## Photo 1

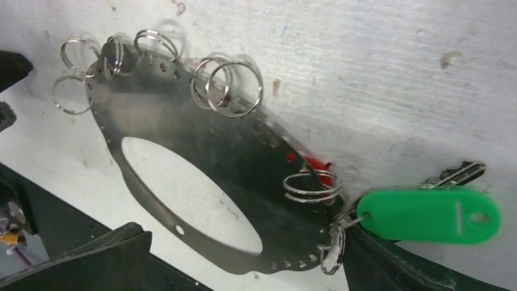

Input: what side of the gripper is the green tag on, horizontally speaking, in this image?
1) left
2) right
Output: 2)
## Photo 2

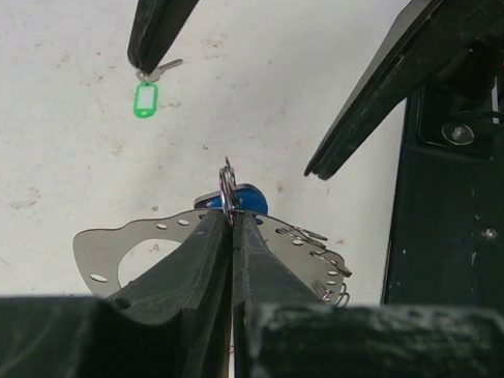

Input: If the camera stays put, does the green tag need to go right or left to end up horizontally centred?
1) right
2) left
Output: 1)
